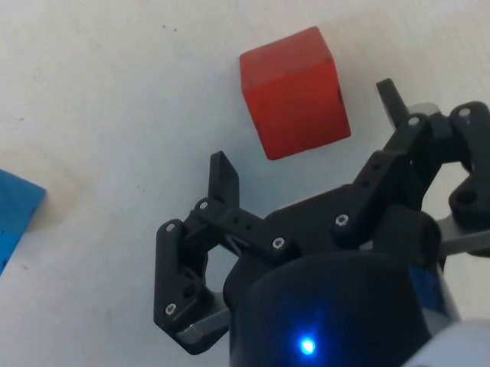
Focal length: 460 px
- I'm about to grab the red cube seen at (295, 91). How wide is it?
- 0.047m
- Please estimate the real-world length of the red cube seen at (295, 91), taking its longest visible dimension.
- 0.066m or so.
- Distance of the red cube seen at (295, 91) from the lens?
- The red cube seen at (295, 91) sits about 0.237m away.
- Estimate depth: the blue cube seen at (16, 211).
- 0.305m, roughly.
